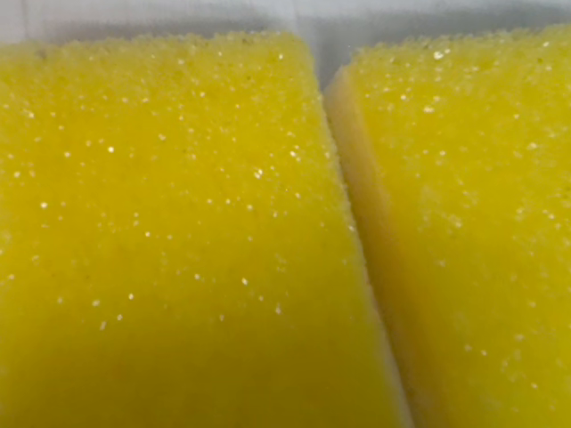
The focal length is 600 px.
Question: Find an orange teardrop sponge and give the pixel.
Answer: Not in view

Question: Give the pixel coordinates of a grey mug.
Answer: Not in view

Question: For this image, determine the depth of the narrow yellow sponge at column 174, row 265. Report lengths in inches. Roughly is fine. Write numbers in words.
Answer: Four inches

